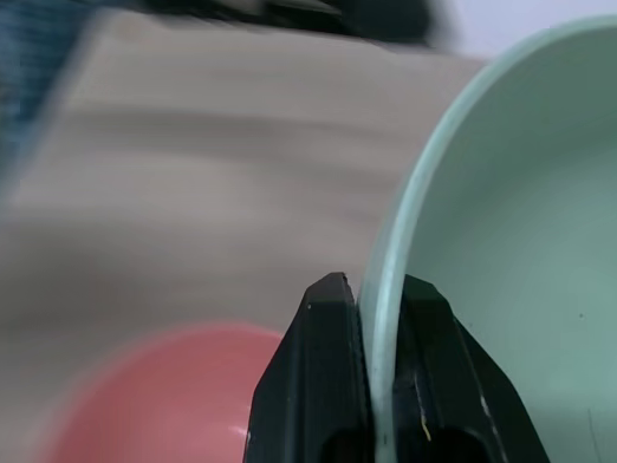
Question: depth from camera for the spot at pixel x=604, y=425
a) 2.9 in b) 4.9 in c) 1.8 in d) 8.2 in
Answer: b)

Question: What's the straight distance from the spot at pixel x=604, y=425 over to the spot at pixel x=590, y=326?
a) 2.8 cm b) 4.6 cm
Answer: a)

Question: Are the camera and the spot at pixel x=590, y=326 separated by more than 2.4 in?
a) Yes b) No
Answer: a)

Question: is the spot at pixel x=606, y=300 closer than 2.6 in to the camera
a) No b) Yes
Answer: a)

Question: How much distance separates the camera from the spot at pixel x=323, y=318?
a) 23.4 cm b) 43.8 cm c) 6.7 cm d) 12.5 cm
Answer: c)

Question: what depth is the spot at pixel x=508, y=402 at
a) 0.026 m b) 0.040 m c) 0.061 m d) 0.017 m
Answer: c)

